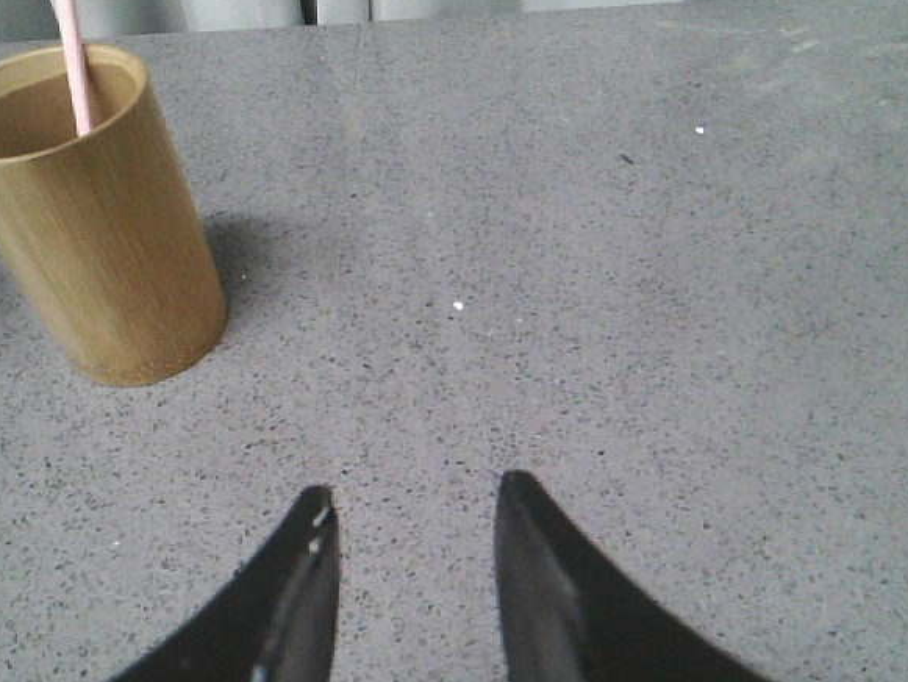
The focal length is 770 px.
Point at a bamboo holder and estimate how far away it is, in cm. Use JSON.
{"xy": [86, 227], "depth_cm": 28.8}
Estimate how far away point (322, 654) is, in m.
0.092
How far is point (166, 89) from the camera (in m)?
0.539
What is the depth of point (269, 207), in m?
0.446
